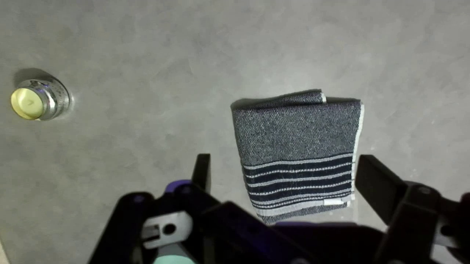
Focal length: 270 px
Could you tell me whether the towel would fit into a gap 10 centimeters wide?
nope
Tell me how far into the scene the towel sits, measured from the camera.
51.2 centimeters
